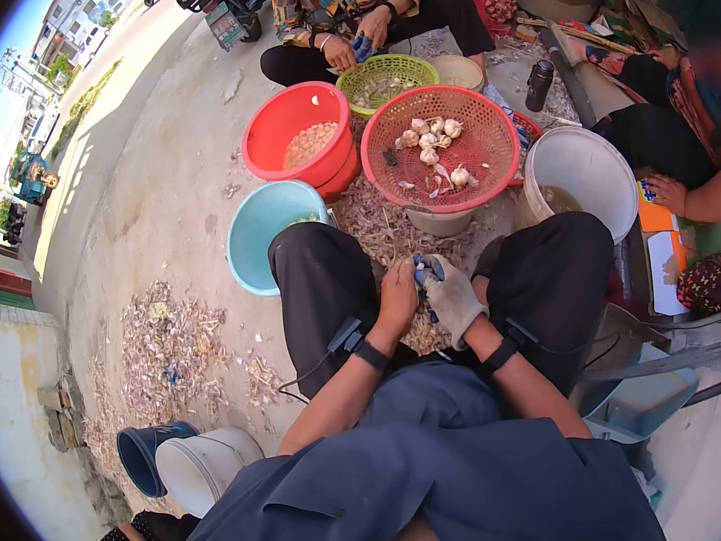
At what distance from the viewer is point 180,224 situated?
1.251m

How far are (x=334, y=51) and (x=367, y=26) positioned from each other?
0.511 feet

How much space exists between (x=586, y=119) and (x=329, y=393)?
123.6 cm

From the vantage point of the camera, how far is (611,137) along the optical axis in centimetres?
49.1

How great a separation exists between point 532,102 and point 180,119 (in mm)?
2023

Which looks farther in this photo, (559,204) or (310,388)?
(559,204)

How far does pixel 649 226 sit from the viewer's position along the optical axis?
45.3 cm

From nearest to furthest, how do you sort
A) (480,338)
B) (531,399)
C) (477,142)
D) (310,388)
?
(531,399) < (480,338) < (310,388) < (477,142)

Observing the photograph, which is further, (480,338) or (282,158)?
(282,158)

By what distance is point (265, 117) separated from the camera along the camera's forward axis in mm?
798

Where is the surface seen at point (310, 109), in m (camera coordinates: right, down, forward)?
(-0.182, -0.551, 0.877)

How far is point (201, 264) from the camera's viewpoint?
3.800 feet

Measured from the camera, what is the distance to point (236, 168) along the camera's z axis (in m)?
1.171

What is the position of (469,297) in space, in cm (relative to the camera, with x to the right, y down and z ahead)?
(16.4, 4.2, 41.4)

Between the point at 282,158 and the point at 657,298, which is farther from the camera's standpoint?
the point at 282,158

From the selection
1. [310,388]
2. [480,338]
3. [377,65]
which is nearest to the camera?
[480,338]

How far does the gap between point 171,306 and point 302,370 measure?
3.521 ft

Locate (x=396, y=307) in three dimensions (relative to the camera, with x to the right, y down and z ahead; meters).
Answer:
(0.054, 0.057, 0.436)

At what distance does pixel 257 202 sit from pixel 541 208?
74.9 cm

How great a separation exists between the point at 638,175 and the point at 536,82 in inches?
19.97

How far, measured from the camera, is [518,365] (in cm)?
35.2

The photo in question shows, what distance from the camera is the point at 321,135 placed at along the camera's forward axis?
0.933 m

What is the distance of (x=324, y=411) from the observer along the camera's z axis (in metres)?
0.374
